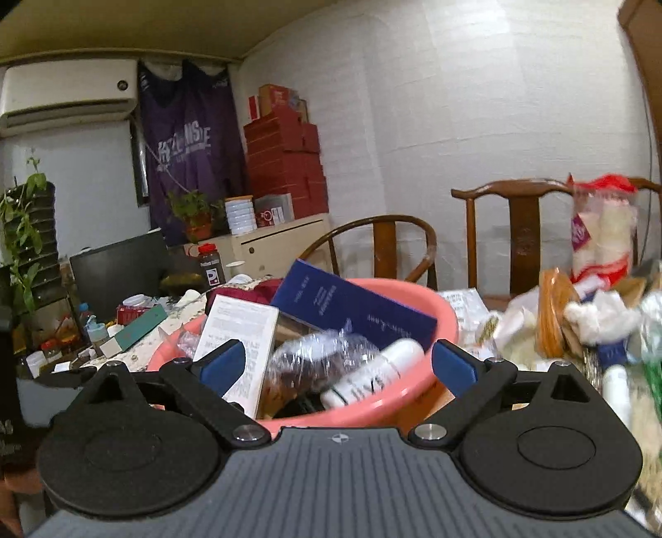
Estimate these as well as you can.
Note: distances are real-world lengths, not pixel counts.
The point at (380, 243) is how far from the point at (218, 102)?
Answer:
Roughly 1.34 m
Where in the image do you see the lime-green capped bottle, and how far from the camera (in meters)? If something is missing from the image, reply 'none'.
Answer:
none
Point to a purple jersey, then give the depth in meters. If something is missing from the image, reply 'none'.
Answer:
(186, 153), 1.54 m
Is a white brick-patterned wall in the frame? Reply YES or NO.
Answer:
YES
